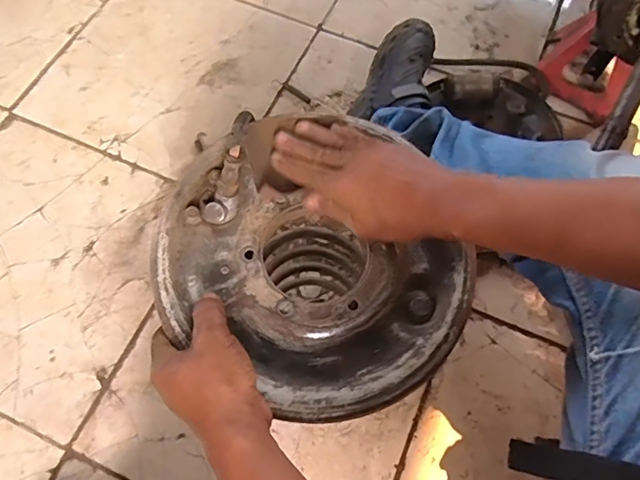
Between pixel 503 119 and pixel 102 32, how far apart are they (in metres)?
0.746

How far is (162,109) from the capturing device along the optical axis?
2.770 ft

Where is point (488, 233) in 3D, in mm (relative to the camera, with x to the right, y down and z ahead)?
(121, -5, 355)

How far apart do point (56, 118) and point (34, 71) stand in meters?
0.116

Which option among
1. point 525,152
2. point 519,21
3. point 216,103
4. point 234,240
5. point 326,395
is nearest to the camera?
point 326,395

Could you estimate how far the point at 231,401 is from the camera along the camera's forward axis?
32.9cm

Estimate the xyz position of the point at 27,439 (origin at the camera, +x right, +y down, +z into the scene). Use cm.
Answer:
(-38.5, 26.3, 64.8)

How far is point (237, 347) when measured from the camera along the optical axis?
363mm

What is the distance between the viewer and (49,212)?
2.523 feet

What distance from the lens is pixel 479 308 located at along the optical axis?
73.4 centimetres

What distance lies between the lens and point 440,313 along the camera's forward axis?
41.4 cm

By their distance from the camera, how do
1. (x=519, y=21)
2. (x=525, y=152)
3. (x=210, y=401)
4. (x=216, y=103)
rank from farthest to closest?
(x=519, y=21) → (x=216, y=103) → (x=525, y=152) → (x=210, y=401)

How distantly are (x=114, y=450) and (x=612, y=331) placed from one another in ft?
1.945

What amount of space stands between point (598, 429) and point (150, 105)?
0.783 m

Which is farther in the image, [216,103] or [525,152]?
[216,103]

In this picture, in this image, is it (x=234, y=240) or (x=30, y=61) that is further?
(x=30, y=61)

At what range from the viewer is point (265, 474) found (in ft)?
1.003

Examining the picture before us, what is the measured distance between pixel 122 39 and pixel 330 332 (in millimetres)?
781

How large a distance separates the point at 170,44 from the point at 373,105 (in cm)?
42.0

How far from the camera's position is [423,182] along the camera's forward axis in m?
0.374

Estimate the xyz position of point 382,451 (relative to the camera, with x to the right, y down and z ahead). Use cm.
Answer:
(8.2, 27.9, 64.9)

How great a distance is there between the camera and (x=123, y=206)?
78.2 cm

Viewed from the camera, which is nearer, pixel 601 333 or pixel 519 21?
pixel 601 333
